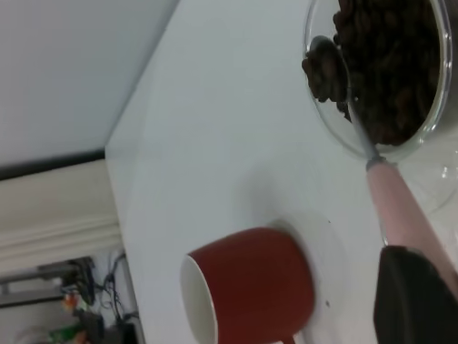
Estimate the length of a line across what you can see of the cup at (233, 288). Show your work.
Real size ≈ 11.0 cm
Opposite edges: (182, 288), (313, 288)
Size in pixels = 313 - 182 = 131 px
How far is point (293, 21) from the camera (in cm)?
40.8
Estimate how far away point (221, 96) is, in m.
0.543
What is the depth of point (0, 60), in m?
0.656
